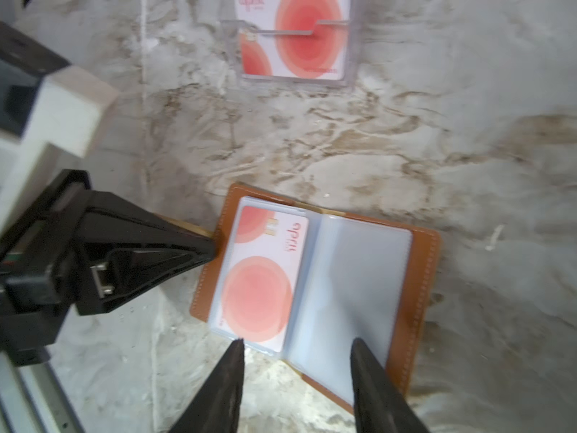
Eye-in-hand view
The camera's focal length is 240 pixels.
- the spot at pixel (42,391) distance to camera: 22.6 centimetres
- lens-to-spot at pixel (515,292) distance: 13.9 centimetres
- sensor-to-spot at pixel (481,61) distance: 16.7 centimetres
- the spot at pixel (48,81) camera distance: 9.7 centimetres
- lens-to-spot at pixel (410,359) distance: 12.3 centimetres
- d(the spot at pixel (410,359), the spot at pixel (481,61)): 19.4 centimetres
- distance the spot at pixel (48,81) to the spot at pixel (53,195): 8.4 centimetres
